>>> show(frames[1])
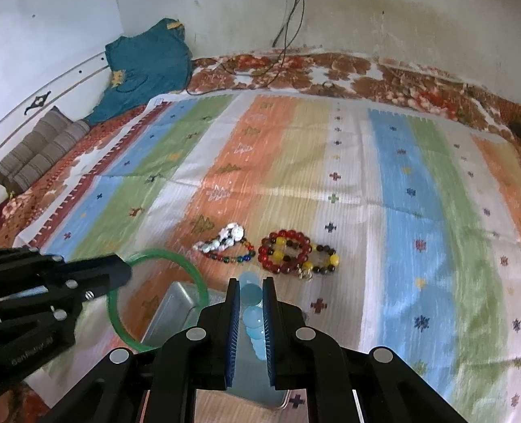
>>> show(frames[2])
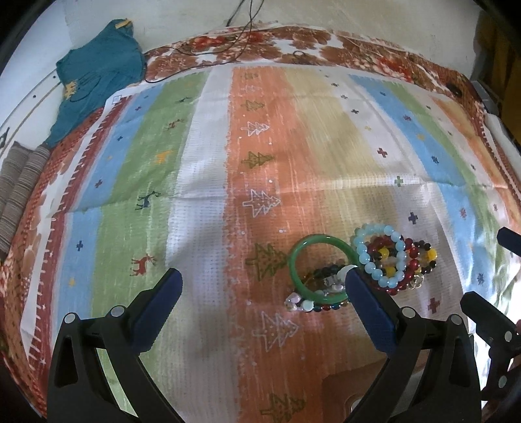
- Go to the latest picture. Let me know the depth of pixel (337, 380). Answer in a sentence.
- Relative to the camera, pixel (337, 380) sits at a depth of 5.1 inches.
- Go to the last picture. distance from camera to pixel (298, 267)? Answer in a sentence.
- The picture puts pixel (298, 267) at a depth of 7.5 inches.
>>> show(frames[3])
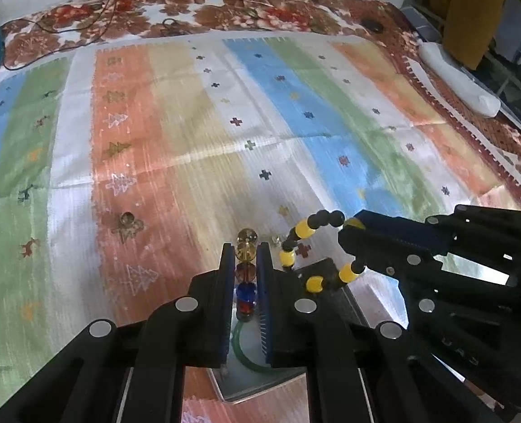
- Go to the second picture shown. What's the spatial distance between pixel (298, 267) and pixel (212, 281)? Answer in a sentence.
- The real-world distance between pixel (298, 267) and pixel (212, 281) is approximately 3.3 inches.
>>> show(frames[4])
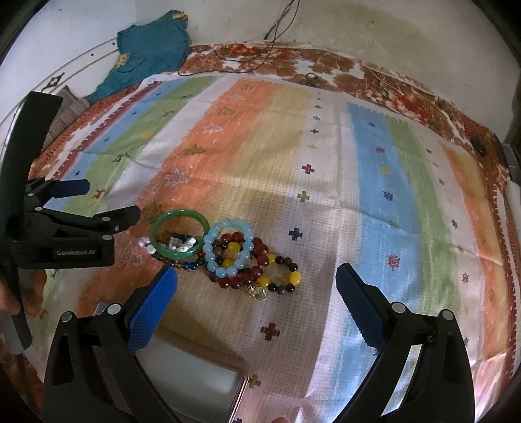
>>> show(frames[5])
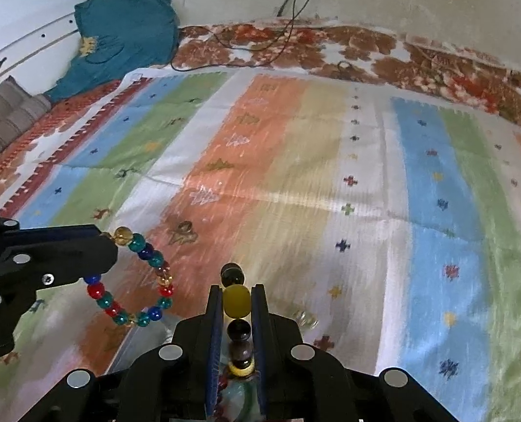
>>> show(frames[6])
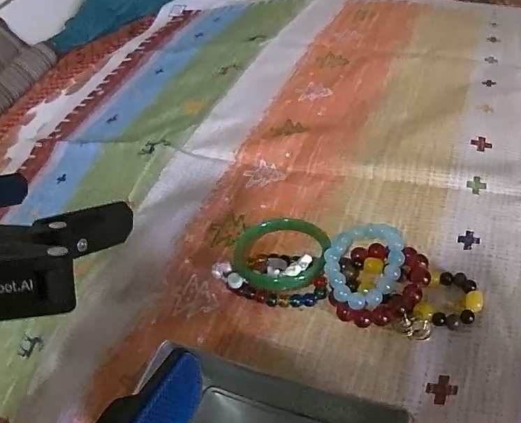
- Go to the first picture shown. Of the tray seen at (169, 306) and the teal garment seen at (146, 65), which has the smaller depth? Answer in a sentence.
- Of the tray seen at (169, 306) and the teal garment seen at (146, 65), the one in front from the camera's view is the tray.
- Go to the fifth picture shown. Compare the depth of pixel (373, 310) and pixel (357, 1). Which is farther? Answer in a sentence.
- Checking pixel (373, 310) against pixel (357, 1), the farther from the camera turns out to be pixel (357, 1).
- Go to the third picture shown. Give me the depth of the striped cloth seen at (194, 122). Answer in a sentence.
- The distance between the lens and the striped cloth seen at (194, 122) is 16.1 inches.
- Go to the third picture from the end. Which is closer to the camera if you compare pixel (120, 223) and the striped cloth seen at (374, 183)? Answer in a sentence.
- Of pixel (120, 223) and the striped cloth seen at (374, 183), nearest the camera position is pixel (120, 223).
